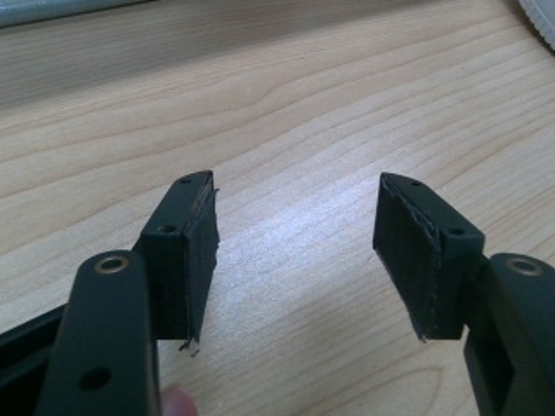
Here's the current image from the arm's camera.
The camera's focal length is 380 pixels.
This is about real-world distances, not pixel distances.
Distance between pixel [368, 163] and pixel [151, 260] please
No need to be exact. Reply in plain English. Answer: Straight-line distance, pixel [368, 163] to pixel [151, 260]: 11 cm.
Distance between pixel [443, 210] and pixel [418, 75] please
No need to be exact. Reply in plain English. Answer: Straight-line distance, pixel [443, 210] to pixel [418, 75]: 13 cm.
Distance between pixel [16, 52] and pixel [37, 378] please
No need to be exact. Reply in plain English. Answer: Straight-line distance, pixel [16, 52] to pixel [37, 378]: 14 cm.
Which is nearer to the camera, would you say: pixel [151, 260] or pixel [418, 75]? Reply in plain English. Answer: Between pixel [151, 260] and pixel [418, 75], the lens is nearest to pixel [151, 260].
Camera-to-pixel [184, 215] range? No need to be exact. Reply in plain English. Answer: Seen from the camera, pixel [184, 215] lies at a depth of 8 cm.
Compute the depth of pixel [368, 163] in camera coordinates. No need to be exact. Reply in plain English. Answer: Pixel [368, 163] appears at a camera distance of 16 cm.
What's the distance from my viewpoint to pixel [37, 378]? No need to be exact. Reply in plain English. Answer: Pixel [37, 378] is at a depth of 6 cm.
